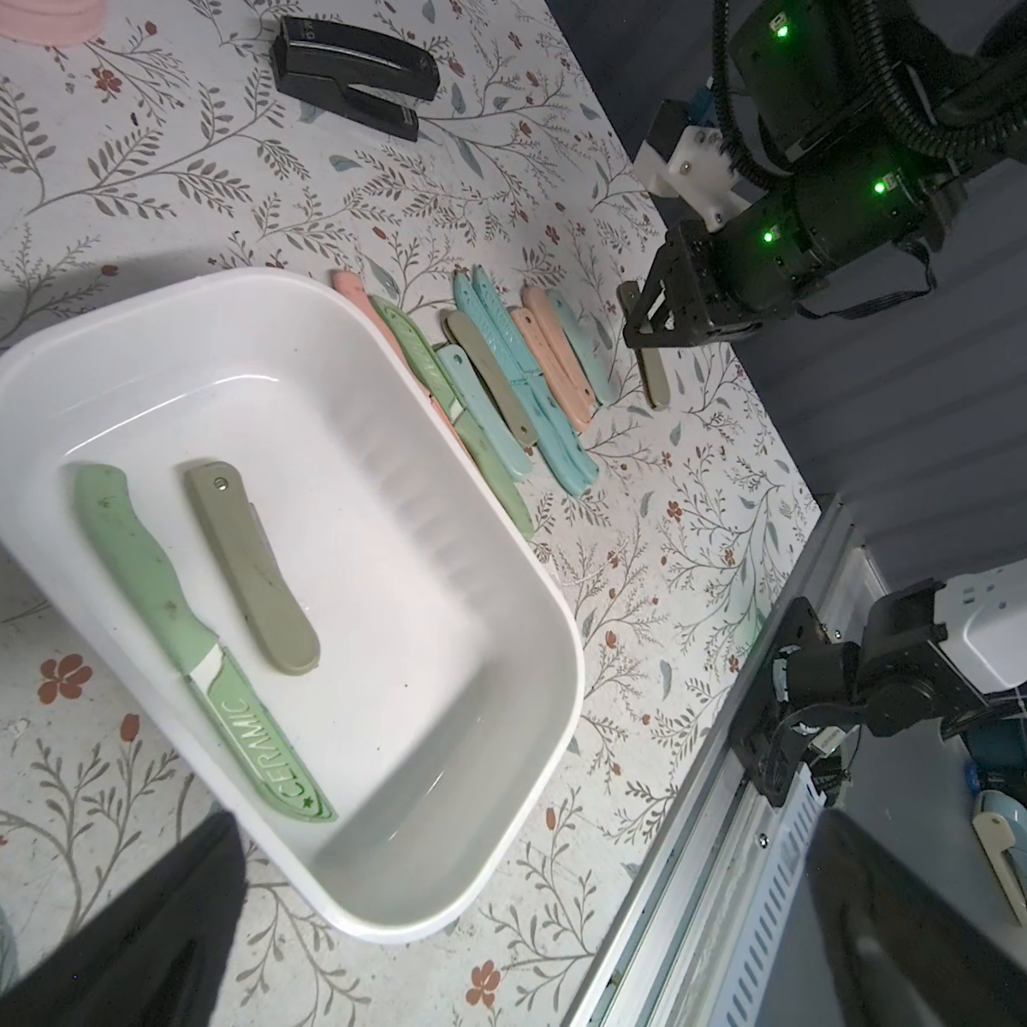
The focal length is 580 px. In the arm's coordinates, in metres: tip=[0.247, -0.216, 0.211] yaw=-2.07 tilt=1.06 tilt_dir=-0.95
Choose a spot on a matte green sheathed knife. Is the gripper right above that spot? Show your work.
Matte green sheathed knife: pixel (133, 554)
Going straight down, the gripper lands at: (231, 816)
Offset right in the picture ≈ -0.057 m
Offset up in the picture ≈ 0.093 m
Picture right, in the arm's axes = (cos(yaw), sin(yaw)) = (cos(-2.07), sin(-2.07)) = (-0.479, -0.878)
Picture up, in the arm's axes = (-sin(yaw), cos(yaw)) = (0.878, -0.479)
Move = offset right · picture right + offset up · picture up = -0.057 · (-0.479, -0.878) + 0.093 · (0.878, -0.479) = (0.109, 0.005) m
Goal = tip + move = (0.247, -0.216) + (0.109, 0.005) = (0.356, -0.211) m
Length of the move = √(0.109² + 0.005²) = 0.109 m
Lined up (within 0.02 m)? 0.109 ≥ 0.02, so no
